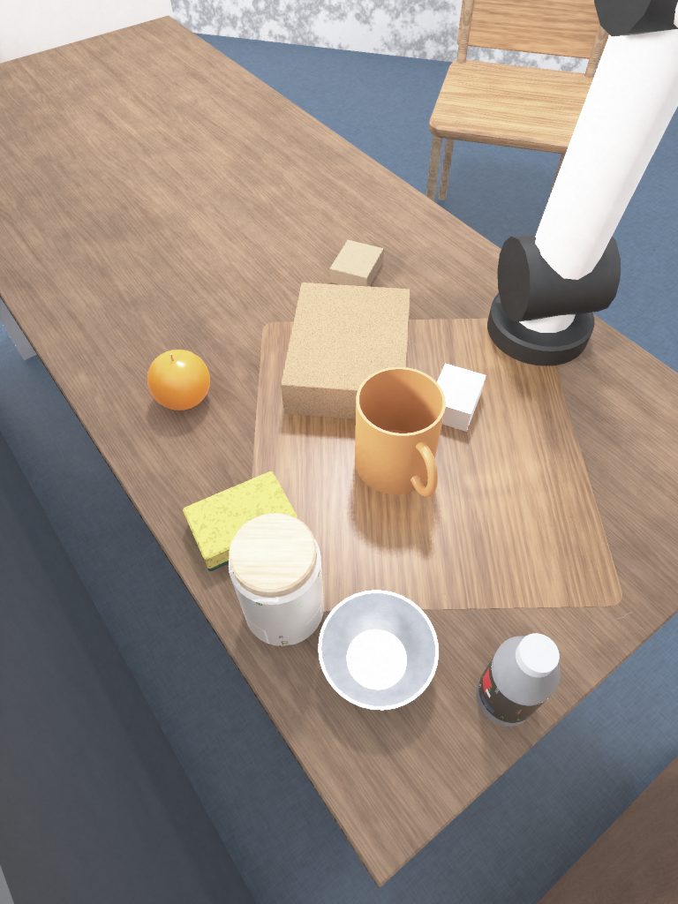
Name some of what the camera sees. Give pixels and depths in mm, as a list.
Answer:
- box (342,345): 770 mm
- mug (398,412): 731 mm

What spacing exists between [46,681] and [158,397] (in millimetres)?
324

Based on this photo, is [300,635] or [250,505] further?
[250,505]

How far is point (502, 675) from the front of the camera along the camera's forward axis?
504 mm

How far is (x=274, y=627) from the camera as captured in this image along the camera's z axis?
564 millimetres

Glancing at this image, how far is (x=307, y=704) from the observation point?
1.907ft

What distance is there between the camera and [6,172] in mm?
1094

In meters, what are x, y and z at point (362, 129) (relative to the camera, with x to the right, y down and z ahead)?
(0.096, -1.319, 2.579)

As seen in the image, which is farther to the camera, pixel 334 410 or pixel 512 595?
pixel 334 410

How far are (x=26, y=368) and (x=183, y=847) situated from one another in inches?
57.74

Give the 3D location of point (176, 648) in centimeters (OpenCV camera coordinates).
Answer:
(-34.9, 42.1, 135.3)

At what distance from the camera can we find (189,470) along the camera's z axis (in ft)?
2.40

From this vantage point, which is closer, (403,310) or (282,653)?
(282,653)

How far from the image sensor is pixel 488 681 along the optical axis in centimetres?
53.4

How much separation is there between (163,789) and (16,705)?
485 millimetres

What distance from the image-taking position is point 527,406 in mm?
783

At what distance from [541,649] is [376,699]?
16.6 cm

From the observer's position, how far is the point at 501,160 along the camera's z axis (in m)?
2.44
